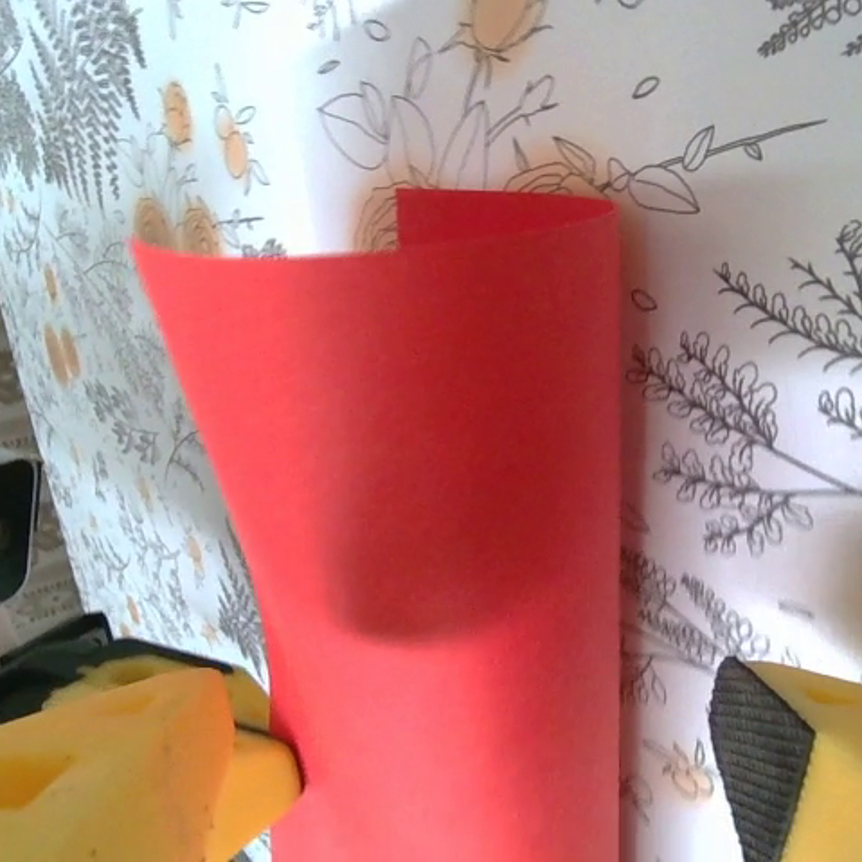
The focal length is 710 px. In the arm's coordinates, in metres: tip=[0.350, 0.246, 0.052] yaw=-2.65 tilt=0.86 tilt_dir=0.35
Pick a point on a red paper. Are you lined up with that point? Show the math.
Red paper: pixel (404, 411)
Where the gripper would land if it went straight down: (582, 632)
Offset right in the picture ≈ -0.011 m
Offset up in the picture ≈ 0.038 m
Picture right, in the arm's axes = (cos(yaw), sin(yaw)) = (cos(-2.65), sin(-2.65)) = (-0.882, -0.472)
Picture up, in the arm's axes = (-sin(yaw), cos(yaw)) = (0.472, -0.882)
Move = offset right × picture right + offset up × picture up = -0.011 × (-0.882, -0.472) + 0.038 × (0.472, -0.882) = (0.028, -0.028) m
Target = tip + move = (0.350, 0.246) + (0.028, -0.028) = (0.378, 0.218) m
Distance to move = √(0.028² + (-0.028)²) = 0.040 m
Lined up (within 0.02 m)? 0.040 ≥ 0.02, so no
